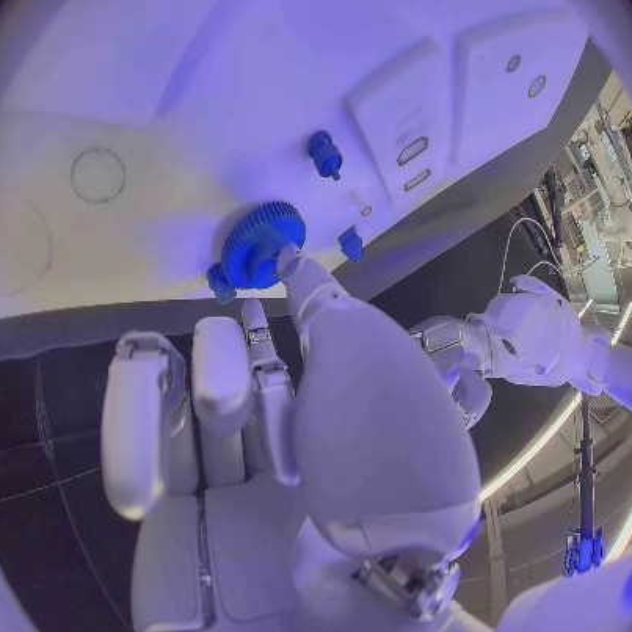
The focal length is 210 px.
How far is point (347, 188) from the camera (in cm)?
13.7
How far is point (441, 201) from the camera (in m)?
0.217
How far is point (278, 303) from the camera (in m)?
0.293
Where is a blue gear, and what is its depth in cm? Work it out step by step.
Position in the image: (251, 246)
Edges: (234, 286), (289, 204)
Size in the image = √((289 − 234)² + (286 − 204)²) = 99 px
Actual size ≈ 5.8 cm
Distance = focal length × actual size / size in the image = 210 × 5.8 / 99 = 12.3 cm
